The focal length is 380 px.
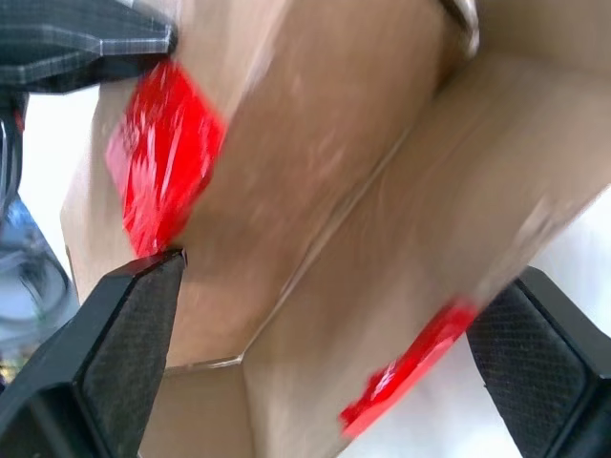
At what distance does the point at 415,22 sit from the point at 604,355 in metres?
0.082

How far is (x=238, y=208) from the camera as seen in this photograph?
0.103 metres

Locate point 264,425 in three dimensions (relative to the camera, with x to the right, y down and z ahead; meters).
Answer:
(-0.013, 0.071, 0.134)

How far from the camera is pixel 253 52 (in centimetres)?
8.1

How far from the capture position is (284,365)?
0.418 feet

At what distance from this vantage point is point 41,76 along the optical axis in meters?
0.104

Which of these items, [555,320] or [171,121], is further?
[171,121]

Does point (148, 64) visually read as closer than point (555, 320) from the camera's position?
No

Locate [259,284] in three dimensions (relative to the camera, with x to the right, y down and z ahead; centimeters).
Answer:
(-1.5, 2.0, 13.3)

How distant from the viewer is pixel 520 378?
0.234 ft

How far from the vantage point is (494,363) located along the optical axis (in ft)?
0.259

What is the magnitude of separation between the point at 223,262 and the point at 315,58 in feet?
0.209

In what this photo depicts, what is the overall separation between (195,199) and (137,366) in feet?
0.135

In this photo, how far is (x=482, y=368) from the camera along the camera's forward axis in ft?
0.266

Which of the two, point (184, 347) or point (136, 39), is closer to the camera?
point (136, 39)

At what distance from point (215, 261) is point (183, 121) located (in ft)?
0.136

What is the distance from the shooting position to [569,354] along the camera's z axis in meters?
0.060

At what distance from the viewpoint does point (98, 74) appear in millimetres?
106

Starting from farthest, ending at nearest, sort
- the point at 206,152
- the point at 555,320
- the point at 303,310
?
1. the point at 303,310
2. the point at 206,152
3. the point at 555,320

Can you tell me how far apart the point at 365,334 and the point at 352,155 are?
50 mm

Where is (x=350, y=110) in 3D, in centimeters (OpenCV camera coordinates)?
(1.3, -3.1, 9.6)

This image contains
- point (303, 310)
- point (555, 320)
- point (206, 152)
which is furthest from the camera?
point (303, 310)

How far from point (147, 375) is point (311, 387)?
0.056 meters
